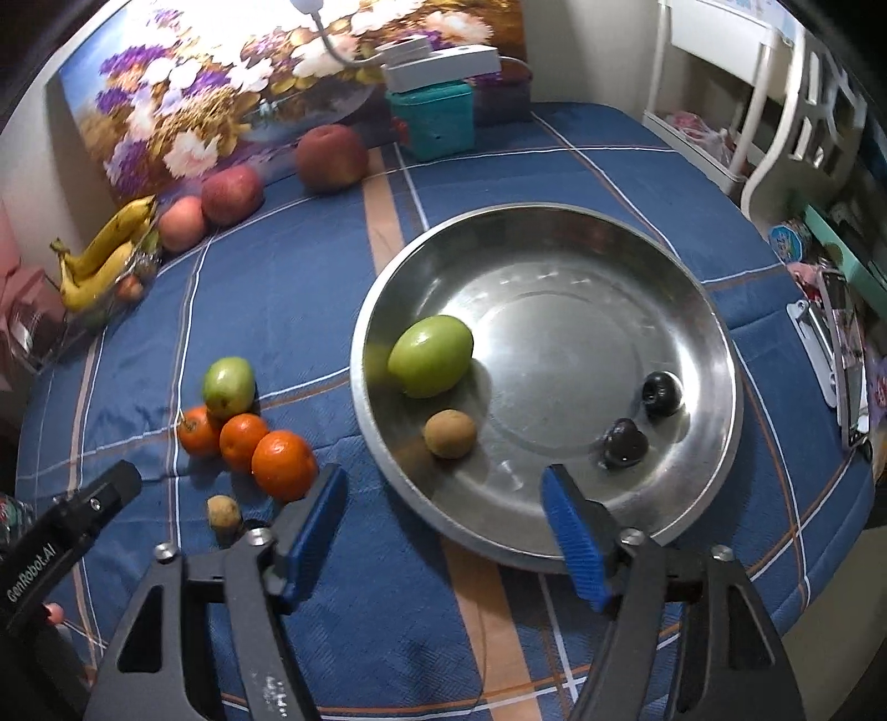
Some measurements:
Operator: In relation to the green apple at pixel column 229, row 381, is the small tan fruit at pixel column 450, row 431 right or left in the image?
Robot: right
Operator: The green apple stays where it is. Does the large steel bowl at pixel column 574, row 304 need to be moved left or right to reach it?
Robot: left
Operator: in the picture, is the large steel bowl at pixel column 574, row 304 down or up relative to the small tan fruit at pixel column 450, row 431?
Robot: up
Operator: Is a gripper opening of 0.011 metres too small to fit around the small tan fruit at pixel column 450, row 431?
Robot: yes
